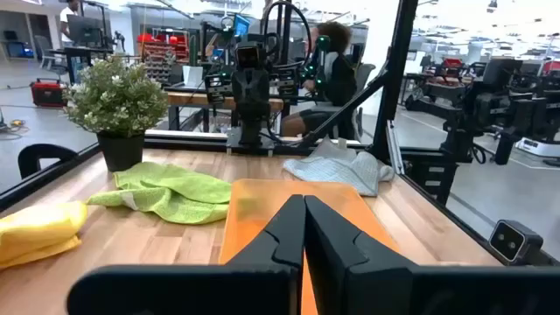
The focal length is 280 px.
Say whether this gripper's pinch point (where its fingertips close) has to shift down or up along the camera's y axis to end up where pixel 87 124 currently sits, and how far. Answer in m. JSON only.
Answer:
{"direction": "up", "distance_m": 0.083}

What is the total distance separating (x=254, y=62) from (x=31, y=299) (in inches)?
22.08

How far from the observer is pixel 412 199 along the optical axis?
0.566 meters

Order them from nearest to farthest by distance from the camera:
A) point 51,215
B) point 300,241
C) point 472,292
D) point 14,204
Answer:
point 472,292 < point 300,241 < point 51,215 < point 14,204

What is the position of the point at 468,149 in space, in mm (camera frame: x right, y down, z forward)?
(539, -32, 812)

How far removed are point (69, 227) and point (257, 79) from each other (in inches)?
18.55

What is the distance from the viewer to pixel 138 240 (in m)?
0.381

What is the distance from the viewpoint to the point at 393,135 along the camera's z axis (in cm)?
74.7

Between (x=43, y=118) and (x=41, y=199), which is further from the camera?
(x=43, y=118)

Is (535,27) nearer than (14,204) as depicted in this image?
No

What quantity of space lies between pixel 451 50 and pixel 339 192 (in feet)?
15.244

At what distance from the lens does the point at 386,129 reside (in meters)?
0.761

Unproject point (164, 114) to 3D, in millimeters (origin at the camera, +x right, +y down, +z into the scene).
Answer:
(-246, -97, 594)

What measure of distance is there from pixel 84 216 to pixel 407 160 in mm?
754

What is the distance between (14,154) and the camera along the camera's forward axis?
2.721 m

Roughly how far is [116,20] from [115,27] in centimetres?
9.8

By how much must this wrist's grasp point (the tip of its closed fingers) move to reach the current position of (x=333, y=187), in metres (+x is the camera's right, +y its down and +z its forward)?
(0.072, 0.025, 0.339)

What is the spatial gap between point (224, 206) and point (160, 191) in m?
0.108

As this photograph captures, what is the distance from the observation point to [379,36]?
360.7 centimetres

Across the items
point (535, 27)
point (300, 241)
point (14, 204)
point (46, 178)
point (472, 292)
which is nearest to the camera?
point (472, 292)

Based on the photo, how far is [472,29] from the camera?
12.898ft

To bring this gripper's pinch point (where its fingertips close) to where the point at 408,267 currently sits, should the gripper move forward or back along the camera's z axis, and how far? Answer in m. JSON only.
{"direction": "back", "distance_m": 0.071}

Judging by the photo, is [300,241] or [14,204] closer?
[300,241]

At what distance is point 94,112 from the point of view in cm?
50.2

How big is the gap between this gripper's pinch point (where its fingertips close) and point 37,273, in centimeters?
36.5

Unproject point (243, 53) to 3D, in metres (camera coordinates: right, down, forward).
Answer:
(-0.088, -0.245, 0.652)

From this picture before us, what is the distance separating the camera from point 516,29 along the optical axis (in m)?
3.675
